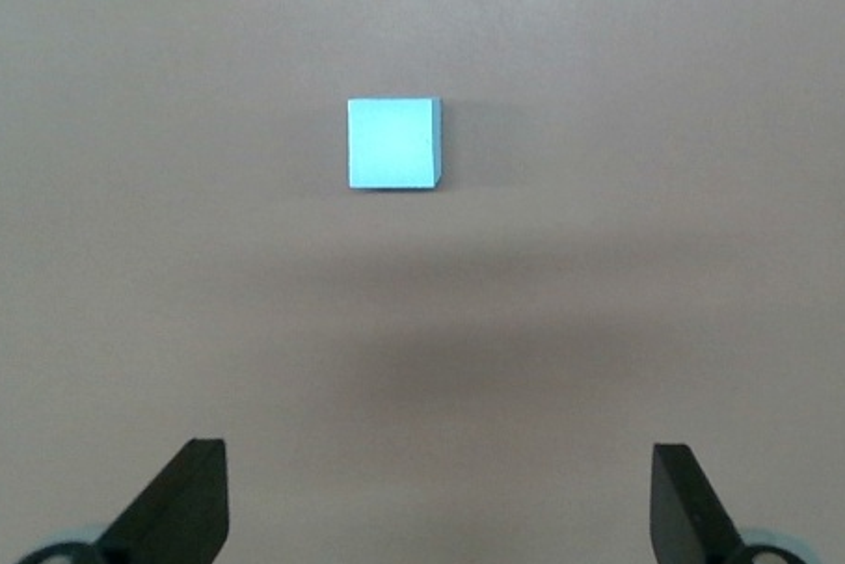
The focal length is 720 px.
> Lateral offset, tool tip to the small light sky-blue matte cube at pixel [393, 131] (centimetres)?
Approximately 5.4 cm left.
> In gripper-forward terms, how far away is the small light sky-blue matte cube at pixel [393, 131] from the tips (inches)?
13.1 in along the approach axis.
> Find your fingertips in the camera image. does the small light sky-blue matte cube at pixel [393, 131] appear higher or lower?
In the camera image, the small light sky-blue matte cube at pixel [393, 131] appears higher than the fingertips.
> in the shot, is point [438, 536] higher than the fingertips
No.
